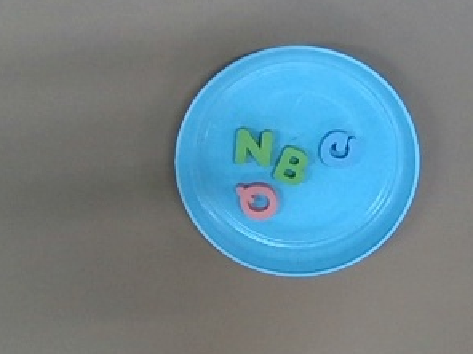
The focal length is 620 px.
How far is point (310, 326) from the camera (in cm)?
57.7
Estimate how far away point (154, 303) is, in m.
0.572
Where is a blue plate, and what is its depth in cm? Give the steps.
Position in the image: (296, 160)
Opposite edges: (176, 161), (419, 161)
Apparent size = 419 - 176 = 243 px
Real size ≈ 19.7 cm
Distance from the camera = focal length × real size / apparent size = 620 × 19.7 / 243 = 50.3 cm
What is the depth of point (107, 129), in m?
0.521
